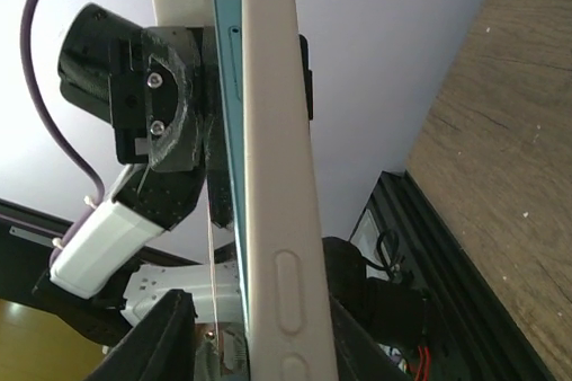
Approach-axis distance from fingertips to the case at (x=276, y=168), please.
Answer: 0.006 m
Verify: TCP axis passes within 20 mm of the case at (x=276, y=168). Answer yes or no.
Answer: no
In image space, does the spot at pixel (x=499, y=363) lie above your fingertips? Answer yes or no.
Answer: no
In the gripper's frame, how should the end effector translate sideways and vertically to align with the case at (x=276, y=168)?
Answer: 0.006 m right, 0.033 m up
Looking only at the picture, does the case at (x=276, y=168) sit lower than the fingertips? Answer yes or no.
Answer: no
